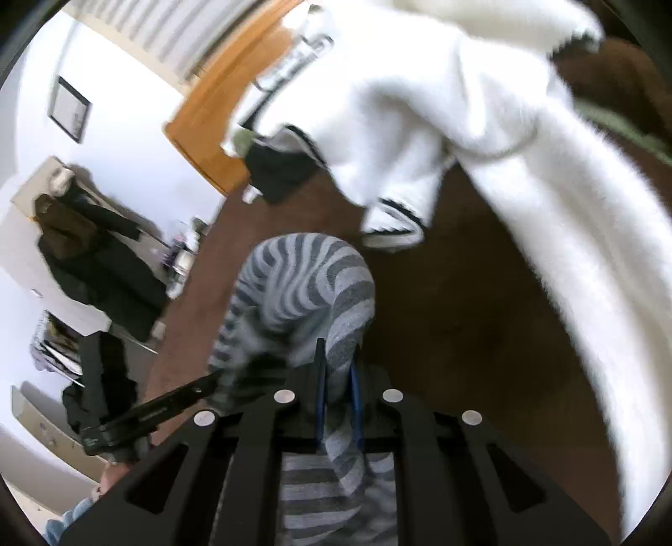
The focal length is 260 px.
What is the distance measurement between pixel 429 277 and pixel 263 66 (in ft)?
2.924

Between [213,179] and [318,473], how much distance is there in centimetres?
117.2

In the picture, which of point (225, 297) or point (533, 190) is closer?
point (533, 190)

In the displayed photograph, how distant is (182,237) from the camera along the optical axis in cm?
138.7

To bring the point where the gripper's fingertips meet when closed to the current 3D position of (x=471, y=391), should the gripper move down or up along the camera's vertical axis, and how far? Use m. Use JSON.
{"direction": "down", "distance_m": 0.036}

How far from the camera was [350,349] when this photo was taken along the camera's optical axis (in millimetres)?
107

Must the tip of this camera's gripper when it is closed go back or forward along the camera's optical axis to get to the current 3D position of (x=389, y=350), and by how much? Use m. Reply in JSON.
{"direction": "forward", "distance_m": 0.068}

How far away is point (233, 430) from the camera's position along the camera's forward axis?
0.065 meters

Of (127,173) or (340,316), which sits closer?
(340,316)

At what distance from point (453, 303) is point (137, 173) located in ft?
5.591

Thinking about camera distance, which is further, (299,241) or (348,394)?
(299,241)

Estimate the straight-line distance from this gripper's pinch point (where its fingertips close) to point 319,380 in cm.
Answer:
4.1

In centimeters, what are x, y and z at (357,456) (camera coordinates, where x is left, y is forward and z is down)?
(-1.0, 9.6, 8.0)

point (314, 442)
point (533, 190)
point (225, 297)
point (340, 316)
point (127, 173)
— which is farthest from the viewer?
point (127, 173)

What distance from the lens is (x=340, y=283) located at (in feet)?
0.381

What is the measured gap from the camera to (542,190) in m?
0.139

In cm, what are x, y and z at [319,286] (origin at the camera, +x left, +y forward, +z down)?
(0.8, 13.3, 0.4)

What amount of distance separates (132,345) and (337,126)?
7.453 ft

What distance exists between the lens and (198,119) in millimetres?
792

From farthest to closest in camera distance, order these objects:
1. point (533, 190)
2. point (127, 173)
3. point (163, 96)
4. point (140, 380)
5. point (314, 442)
point (140, 380) > point (127, 173) > point (163, 96) > point (533, 190) > point (314, 442)

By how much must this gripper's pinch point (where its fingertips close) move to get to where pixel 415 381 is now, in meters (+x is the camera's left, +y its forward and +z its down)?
(-0.057, 0.039, 0.037)

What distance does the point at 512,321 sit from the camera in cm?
14.0

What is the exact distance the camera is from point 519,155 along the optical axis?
0.153 m

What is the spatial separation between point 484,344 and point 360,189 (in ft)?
0.685

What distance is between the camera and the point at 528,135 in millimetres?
115

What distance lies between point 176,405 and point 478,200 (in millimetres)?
322

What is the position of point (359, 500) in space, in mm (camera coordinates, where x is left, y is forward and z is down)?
(-14, 107, 127)
